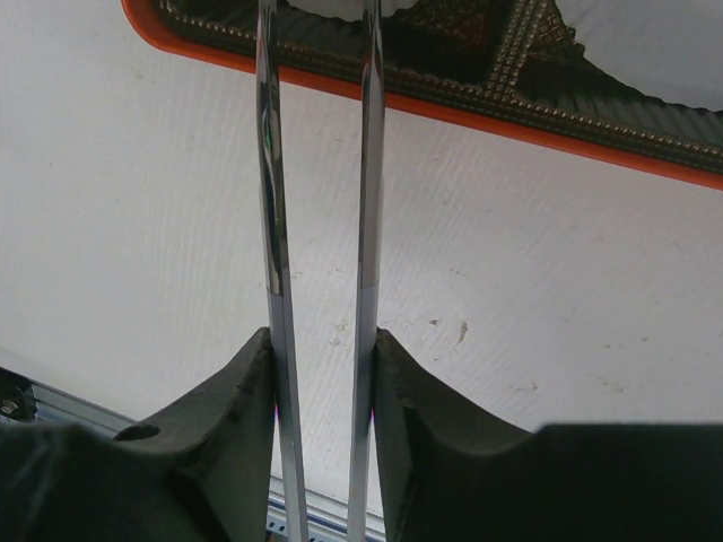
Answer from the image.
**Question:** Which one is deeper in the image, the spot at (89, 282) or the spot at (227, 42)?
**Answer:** spot at (89, 282)

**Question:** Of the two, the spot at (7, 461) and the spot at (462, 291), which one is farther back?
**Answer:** spot at (462, 291)

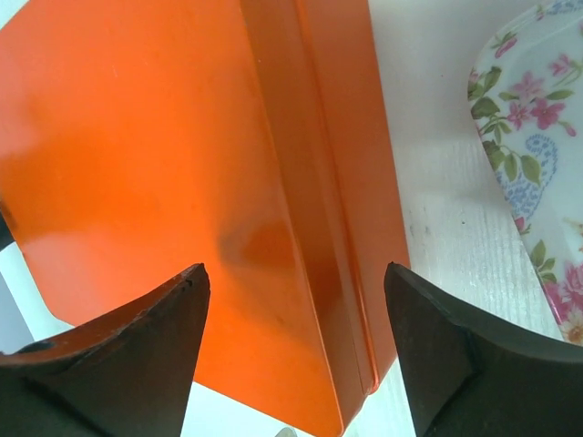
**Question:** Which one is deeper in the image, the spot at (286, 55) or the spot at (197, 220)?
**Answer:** spot at (197, 220)

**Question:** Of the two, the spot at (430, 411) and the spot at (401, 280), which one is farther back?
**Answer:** spot at (401, 280)

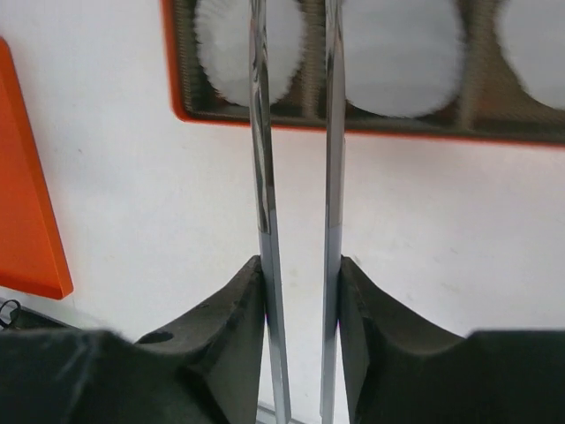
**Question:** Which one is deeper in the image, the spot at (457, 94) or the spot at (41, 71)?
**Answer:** spot at (41, 71)

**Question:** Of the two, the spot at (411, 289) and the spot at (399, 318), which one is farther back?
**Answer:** spot at (411, 289)

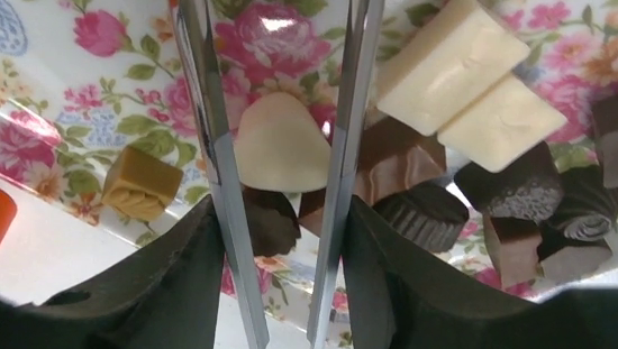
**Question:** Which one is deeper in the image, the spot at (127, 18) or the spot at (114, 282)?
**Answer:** spot at (127, 18)

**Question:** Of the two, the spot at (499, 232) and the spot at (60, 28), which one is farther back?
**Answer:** spot at (499, 232)

